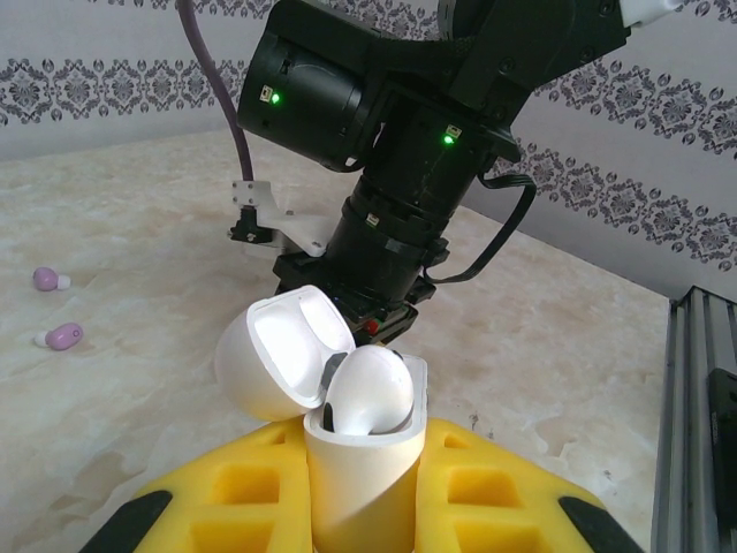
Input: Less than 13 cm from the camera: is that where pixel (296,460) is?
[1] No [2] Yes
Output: [2]
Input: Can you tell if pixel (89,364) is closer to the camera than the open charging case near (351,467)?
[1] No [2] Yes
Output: [1]
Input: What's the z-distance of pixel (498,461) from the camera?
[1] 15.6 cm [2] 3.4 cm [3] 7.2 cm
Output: [3]
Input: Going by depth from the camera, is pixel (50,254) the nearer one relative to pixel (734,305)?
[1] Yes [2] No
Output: [1]
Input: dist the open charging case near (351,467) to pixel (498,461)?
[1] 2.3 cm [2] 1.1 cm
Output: [1]
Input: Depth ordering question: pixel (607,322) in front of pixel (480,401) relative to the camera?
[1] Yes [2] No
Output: [2]
